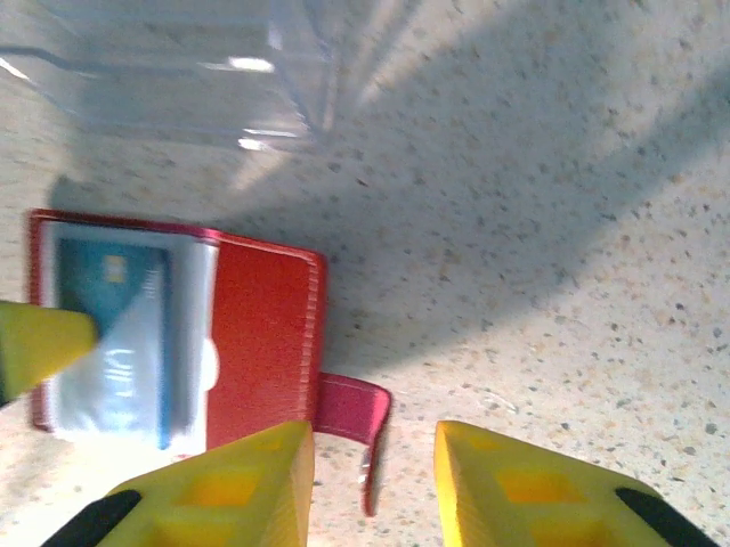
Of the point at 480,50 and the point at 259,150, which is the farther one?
the point at 259,150

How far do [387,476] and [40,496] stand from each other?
18.1cm

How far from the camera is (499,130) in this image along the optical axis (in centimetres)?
15.2

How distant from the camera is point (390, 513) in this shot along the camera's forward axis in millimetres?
182

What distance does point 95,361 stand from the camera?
7.40 inches

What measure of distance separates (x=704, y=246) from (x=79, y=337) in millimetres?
228

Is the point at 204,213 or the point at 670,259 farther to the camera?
the point at 204,213

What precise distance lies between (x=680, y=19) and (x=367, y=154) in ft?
0.35

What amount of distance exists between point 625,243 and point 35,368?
208mm

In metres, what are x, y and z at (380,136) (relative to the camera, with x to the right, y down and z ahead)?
(0.005, -0.051, 0.161)

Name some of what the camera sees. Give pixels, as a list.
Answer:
- clear plastic box [171, 80]

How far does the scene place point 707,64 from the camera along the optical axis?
13.6 cm

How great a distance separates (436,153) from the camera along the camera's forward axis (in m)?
0.16

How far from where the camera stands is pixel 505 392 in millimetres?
165

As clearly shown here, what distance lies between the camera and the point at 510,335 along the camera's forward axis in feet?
0.53

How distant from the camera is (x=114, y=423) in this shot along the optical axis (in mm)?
191

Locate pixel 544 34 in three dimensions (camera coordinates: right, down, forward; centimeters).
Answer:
(5.8, -8.0, 14.5)
